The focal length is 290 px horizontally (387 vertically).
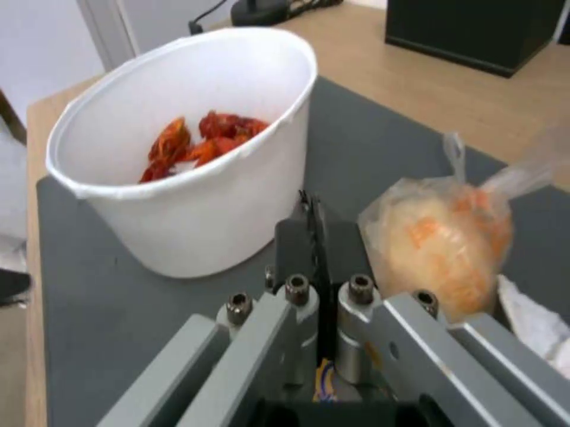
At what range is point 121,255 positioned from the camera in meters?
0.278

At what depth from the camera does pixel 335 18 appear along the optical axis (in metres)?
0.608

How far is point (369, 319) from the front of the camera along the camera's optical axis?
0.085 metres

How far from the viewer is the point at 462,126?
1.086 feet

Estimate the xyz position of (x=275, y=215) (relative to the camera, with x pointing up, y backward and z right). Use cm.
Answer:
(-0.2, -24.9, -0.9)

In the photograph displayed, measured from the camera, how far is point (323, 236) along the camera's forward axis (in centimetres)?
11.4

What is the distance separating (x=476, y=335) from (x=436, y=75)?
1.361 ft

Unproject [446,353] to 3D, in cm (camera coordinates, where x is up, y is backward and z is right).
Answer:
(-2.3, -6.4, 3.5)

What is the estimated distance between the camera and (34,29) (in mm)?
773

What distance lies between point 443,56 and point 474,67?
0.045 meters

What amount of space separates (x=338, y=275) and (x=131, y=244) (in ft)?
0.617

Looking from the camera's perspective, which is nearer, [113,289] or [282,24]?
[113,289]

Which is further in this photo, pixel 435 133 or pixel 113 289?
pixel 435 133

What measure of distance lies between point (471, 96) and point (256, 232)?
1.022 feet

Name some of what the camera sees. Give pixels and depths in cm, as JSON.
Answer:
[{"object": "crumpled tissue", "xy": [534, 322], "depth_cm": 16.4}, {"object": "knotted bag", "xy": [442, 255], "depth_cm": 16.7}]

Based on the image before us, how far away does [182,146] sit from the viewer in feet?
1.161

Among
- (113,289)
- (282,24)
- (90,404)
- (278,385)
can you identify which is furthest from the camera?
(282,24)

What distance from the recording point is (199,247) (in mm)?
221
